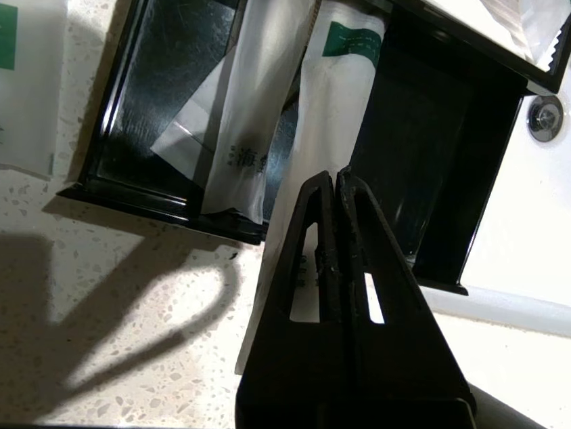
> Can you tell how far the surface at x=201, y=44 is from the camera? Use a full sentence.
The picture puts the surface at x=201, y=44 at a depth of 0.222 m.
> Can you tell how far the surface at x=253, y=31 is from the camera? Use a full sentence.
The camera depth at the surface at x=253, y=31 is 0.220 m.
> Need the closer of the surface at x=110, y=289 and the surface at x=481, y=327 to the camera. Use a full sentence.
Between the surface at x=110, y=289 and the surface at x=481, y=327, the one closer to the camera is the surface at x=110, y=289.
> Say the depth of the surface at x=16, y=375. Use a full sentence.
The depth of the surface at x=16, y=375 is 0.225 m.
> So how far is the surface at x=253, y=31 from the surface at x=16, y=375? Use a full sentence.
Measured point to point, the surface at x=253, y=31 and the surface at x=16, y=375 are 0.209 m apart.
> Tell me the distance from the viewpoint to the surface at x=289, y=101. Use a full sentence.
The camera is separated from the surface at x=289, y=101 by 0.237 m.
